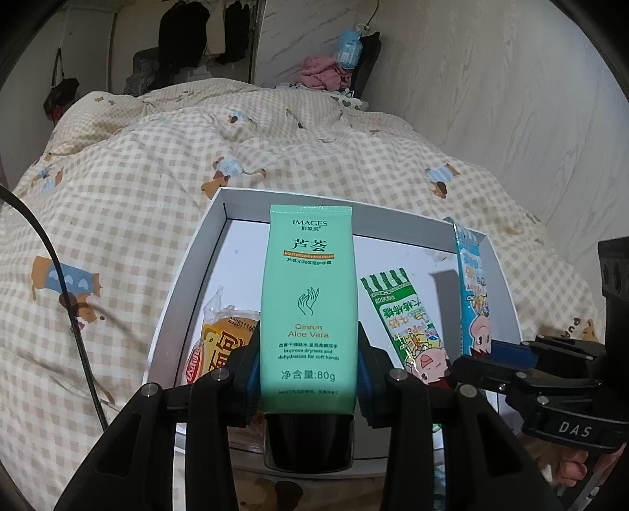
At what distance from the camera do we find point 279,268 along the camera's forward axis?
0.11m

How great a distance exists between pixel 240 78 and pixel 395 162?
2226 mm

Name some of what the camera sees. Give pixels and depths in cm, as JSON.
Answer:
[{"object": "green tube", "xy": [309, 315], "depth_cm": 9.6}, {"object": "checked quilt", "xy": [157, 189], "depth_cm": 18.3}, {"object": "green-striped candy packet", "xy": [404, 318], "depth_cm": 16.5}, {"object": "orange-wrapped snack", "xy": [214, 346], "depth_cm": 11.2}, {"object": "shallow white cardboard box tray", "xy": [400, 227], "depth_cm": 20.5}]

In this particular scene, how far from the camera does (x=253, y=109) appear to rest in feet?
1.36

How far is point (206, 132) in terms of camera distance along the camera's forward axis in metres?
0.23

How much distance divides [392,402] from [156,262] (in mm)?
185

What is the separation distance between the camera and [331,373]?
3.25 inches

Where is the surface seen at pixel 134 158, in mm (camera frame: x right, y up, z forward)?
(-172, 108, 174)

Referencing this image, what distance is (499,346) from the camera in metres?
0.12

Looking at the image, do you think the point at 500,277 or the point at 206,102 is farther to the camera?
the point at 206,102

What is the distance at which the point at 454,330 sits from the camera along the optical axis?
168 millimetres

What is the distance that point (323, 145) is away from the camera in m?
0.28

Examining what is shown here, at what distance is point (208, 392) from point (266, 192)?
16.2 cm

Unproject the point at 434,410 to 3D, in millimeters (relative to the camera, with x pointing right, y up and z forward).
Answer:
(42, -48, 63)

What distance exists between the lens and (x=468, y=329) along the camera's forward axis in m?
0.12

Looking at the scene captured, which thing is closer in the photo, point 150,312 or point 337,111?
point 150,312

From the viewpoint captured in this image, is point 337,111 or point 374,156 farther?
point 337,111

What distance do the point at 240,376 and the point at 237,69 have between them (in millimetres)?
2430
